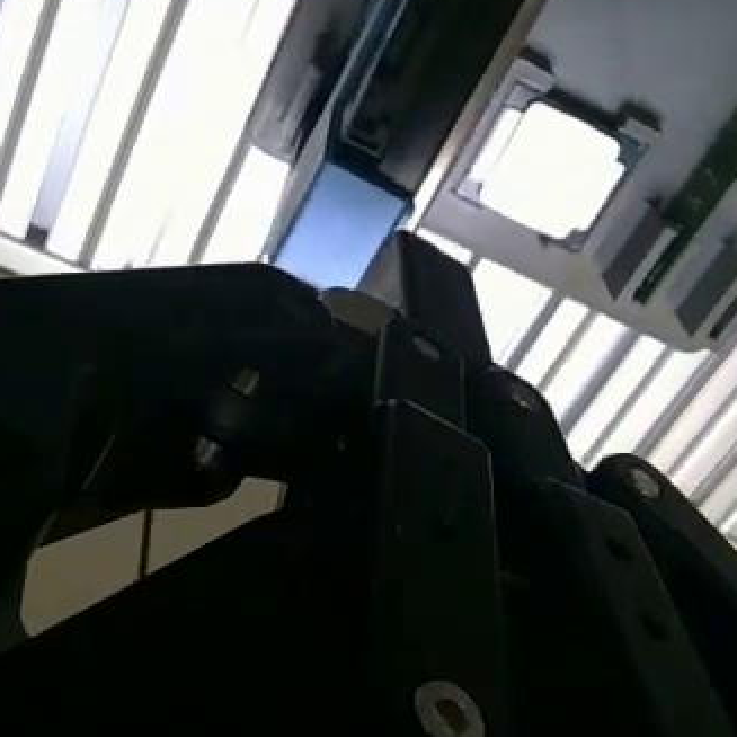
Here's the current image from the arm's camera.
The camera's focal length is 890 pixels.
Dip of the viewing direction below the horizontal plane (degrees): 57°
